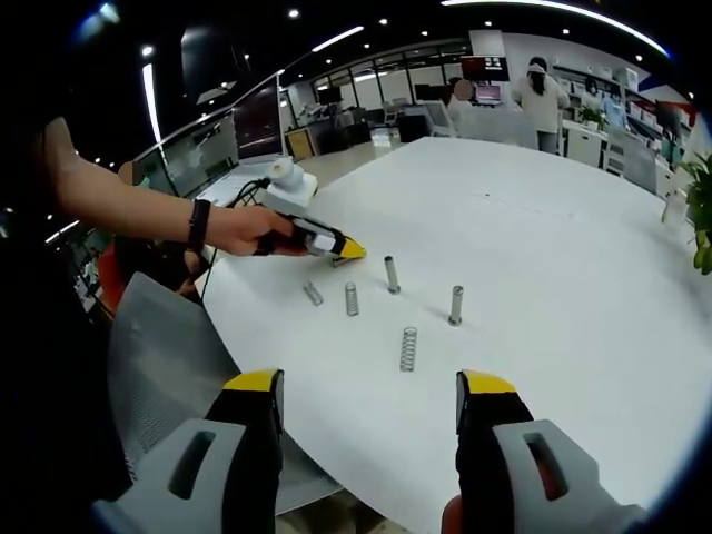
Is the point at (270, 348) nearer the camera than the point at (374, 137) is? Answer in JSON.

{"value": true}

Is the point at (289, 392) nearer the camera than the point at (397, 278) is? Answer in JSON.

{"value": true}

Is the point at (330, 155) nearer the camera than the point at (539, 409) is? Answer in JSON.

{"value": false}

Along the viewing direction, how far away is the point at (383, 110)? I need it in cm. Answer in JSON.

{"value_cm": 463.2}

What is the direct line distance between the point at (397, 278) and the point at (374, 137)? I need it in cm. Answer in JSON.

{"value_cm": 533.3}

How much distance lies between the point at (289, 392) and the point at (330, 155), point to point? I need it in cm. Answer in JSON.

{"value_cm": 501.7}

